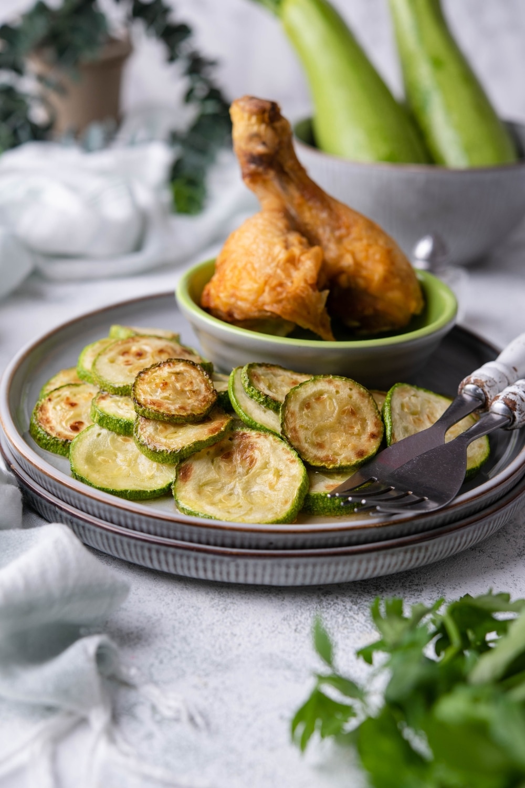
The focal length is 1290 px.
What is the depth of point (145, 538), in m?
0.51
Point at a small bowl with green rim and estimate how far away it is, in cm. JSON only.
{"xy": [319, 352], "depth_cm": 59.1}
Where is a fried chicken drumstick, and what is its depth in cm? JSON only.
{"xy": [304, 245], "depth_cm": 62.5}
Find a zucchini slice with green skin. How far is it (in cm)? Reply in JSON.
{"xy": [242, 479], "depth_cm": 53.3}
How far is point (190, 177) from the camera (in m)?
0.94
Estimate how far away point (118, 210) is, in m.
0.83
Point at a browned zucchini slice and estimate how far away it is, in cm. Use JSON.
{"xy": [174, 392], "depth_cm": 55.4}
